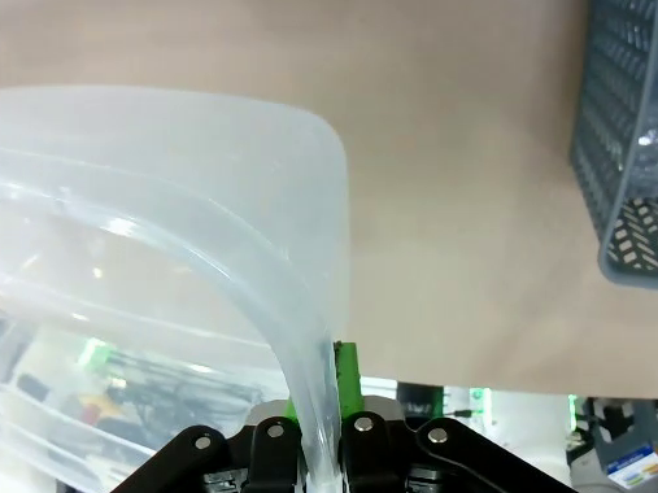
Query: I'd like the distance from the camera to the point at column 518, row 436. [meters] Just the number.
Result: 0.572
Query: The point at column 645, row 454 is how far from the camera? [meters] Just the number.
Result: 1.235
Query: What's the distance from my viewpoint to the point at column 550, row 251? [meters] Just the number.
Result: 0.389
